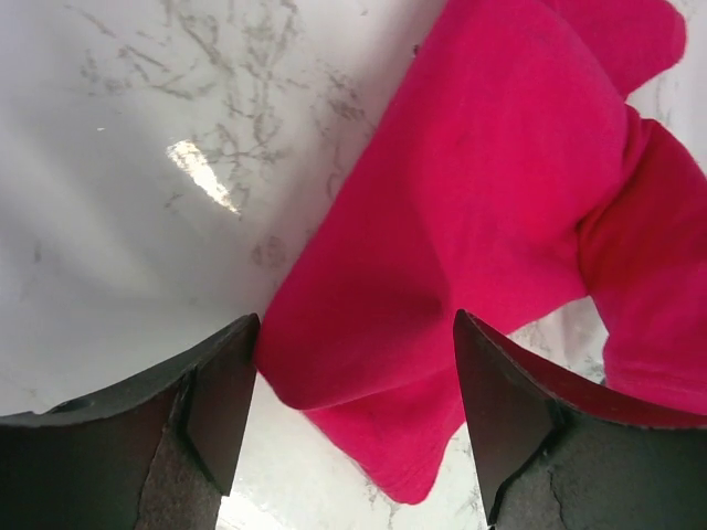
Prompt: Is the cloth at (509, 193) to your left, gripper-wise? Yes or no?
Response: No.

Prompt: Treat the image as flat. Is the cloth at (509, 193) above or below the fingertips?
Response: Above.

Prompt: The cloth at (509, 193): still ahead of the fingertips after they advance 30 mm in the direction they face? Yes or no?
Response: Yes.

